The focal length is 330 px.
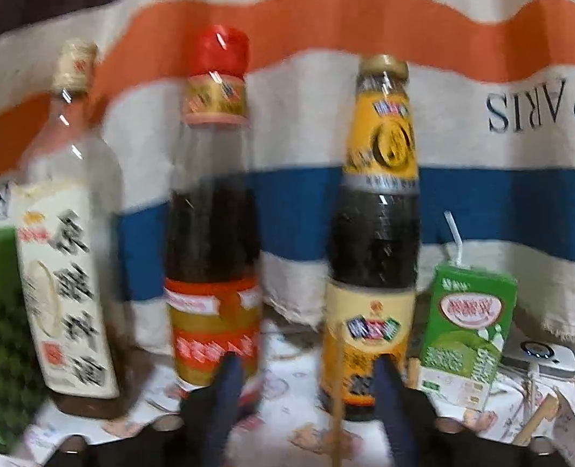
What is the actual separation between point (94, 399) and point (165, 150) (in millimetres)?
173

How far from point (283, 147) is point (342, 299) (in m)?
0.106

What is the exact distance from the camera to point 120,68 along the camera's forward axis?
0.613 ft

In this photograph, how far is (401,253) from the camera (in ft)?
0.623

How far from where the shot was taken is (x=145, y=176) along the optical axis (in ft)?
0.647

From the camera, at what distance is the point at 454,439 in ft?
0.218

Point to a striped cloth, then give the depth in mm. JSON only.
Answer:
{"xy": [317, 22], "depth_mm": 189}

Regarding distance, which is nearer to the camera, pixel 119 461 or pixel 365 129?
pixel 119 461

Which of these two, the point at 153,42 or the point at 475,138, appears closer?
the point at 153,42

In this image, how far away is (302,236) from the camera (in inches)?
8.65

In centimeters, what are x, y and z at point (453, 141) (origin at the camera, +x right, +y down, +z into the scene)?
(12.9, -7.6, 23.1)

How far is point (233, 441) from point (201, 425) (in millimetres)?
134

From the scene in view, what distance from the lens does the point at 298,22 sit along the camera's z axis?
19.4 cm

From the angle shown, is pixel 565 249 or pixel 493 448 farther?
pixel 565 249

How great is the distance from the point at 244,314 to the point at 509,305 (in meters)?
0.182

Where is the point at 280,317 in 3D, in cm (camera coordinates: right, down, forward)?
(-0.6, 7.4, 28.4)

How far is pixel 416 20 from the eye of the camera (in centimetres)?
20.0

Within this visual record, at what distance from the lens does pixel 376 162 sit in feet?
0.602
